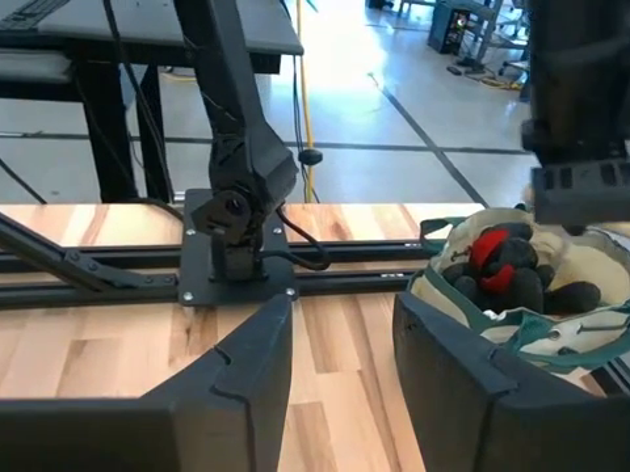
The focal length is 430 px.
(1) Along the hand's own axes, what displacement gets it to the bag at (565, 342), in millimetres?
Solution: It's 184 millimetres to the right, 131 millimetres down and 176 millimetres forward.
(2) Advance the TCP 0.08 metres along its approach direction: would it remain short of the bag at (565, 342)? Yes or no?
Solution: Yes
